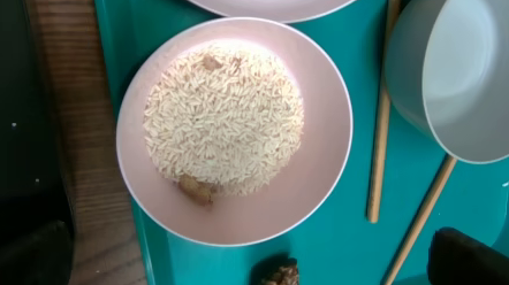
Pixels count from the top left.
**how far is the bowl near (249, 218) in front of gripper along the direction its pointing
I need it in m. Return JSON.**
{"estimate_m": 0.093}

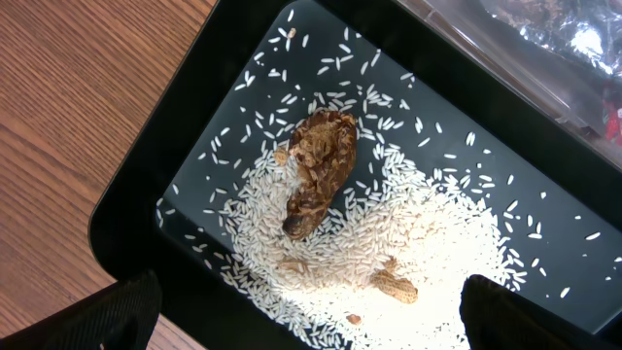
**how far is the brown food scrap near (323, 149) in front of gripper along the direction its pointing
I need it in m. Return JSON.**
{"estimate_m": 0.074}

